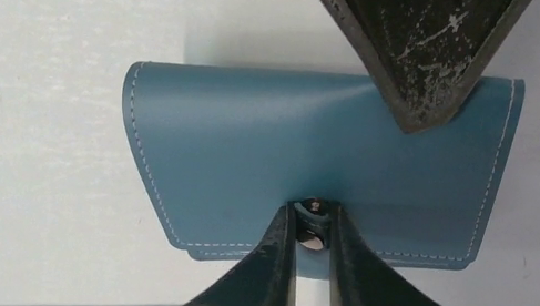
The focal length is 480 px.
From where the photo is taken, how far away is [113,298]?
0.190m

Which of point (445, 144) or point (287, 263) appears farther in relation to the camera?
point (445, 144)

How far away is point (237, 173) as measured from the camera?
140mm

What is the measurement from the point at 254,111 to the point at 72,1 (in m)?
0.073

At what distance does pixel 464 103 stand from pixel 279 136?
0.161 feet

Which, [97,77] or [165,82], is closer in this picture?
[165,82]

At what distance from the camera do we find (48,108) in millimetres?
167

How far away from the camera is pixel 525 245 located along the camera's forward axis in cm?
18.8

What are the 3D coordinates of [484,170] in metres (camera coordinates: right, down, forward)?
(0.060, 0.005, 0.128)

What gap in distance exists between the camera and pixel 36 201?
0.177 meters

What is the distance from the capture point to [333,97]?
4.90 inches

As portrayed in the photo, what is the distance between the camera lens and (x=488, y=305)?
19.6 centimetres

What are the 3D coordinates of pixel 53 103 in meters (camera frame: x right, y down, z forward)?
(-0.071, -0.016, 0.167)

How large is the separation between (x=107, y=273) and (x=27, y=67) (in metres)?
0.079

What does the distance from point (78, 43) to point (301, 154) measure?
0.272 ft

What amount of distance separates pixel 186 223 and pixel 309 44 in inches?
2.80

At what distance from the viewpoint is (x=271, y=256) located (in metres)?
0.100

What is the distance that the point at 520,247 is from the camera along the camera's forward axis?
18.8 cm

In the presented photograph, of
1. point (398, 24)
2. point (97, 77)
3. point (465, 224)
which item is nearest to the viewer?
point (398, 24)

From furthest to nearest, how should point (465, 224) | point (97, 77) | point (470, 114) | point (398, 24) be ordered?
point (97, 77) → point (465, 224) → point (470, 114) → point (398, 24)

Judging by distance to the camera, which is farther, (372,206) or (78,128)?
(78,128)

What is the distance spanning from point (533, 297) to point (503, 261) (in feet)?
0.084

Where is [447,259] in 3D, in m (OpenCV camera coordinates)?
(0.059, 0.035, 0.152)
